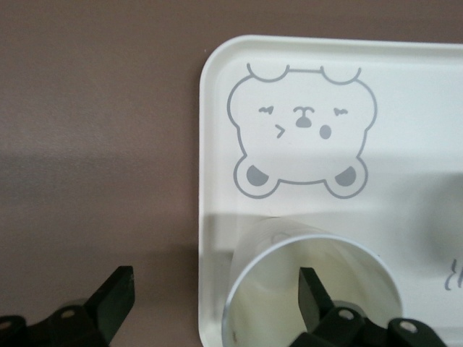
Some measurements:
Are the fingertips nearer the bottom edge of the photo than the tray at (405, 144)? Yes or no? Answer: Yes.
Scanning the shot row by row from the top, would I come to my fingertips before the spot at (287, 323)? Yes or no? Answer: Yes.
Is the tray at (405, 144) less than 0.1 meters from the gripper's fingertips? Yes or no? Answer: No.
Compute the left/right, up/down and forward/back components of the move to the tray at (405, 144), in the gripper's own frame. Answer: 0.130 meters to the right / 0.081 meters up / 0.037 meters forward.
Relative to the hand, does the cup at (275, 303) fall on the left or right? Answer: right
